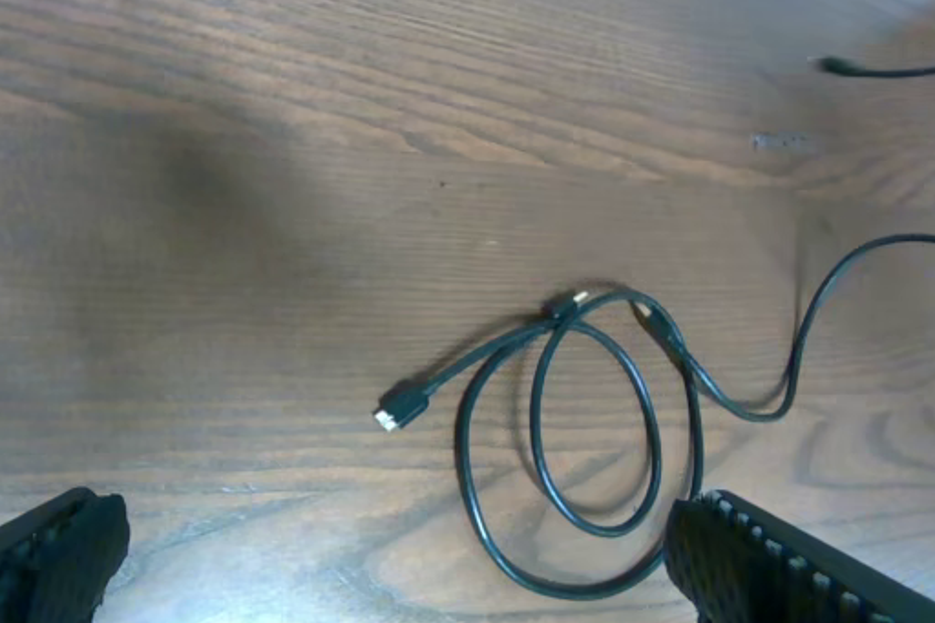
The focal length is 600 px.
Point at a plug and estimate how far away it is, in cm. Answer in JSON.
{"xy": [404, 402], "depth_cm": 29.5}
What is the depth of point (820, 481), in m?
0.414
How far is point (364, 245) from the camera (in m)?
0.314
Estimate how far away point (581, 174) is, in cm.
38.8
